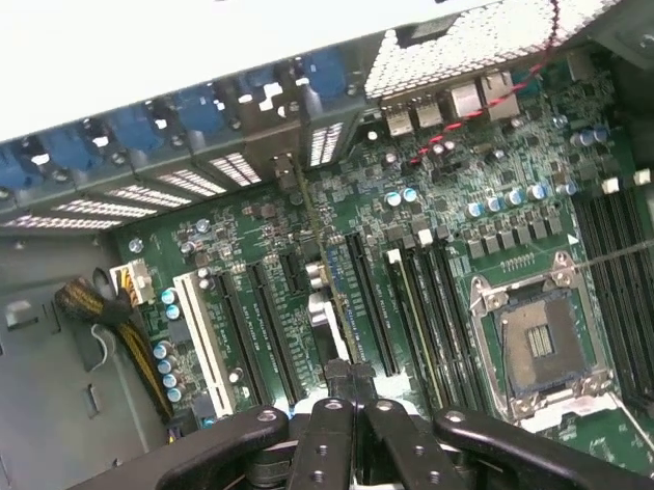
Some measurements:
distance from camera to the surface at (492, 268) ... 253mm
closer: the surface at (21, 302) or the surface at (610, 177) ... the surface at (21, 302)
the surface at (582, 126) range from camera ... 255mm
